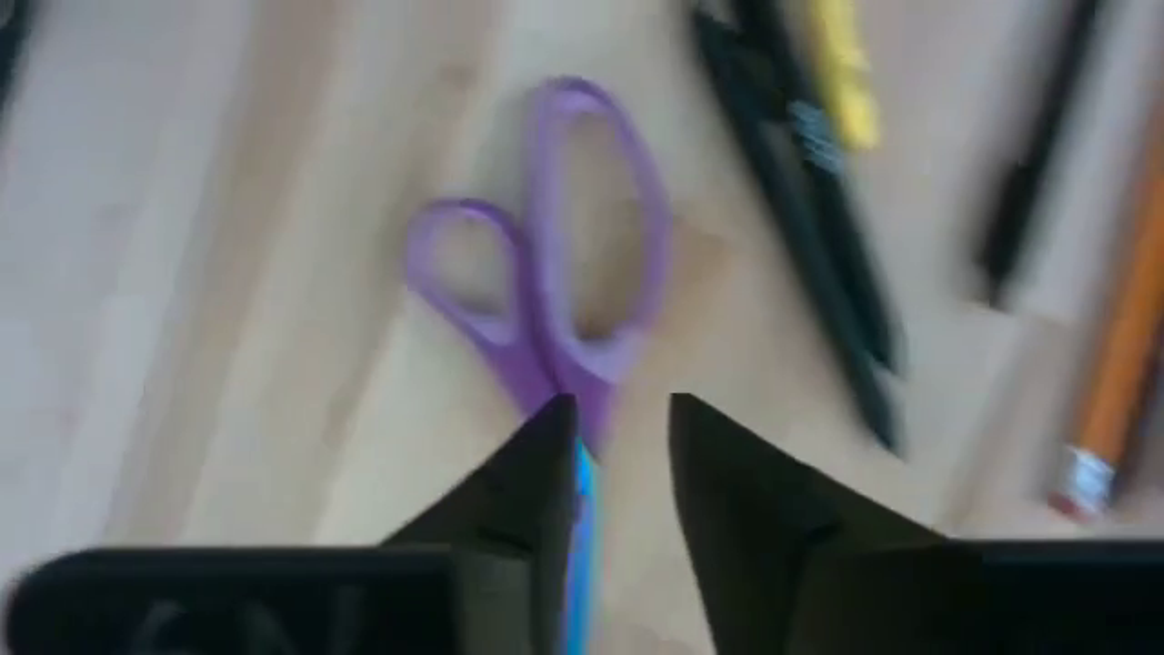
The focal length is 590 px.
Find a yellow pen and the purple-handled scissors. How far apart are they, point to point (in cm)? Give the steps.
Yellow pen: pixel (842, 62), depth ≈ 16.3 cm
Purple-handled scissors: pixel (548, 364), depth ≈ 17.3 cm
Gap in the image plane ≈ 11.8 cm
Depth gap = 17.3 − 16.3 = 1.0 cm
Total distance = √(gap in the image plane² + depth gap²) = √(11.8² + 1.0²) = 11.8 cm
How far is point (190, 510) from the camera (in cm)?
19.8
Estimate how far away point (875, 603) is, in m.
0.05
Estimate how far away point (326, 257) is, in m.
0.18
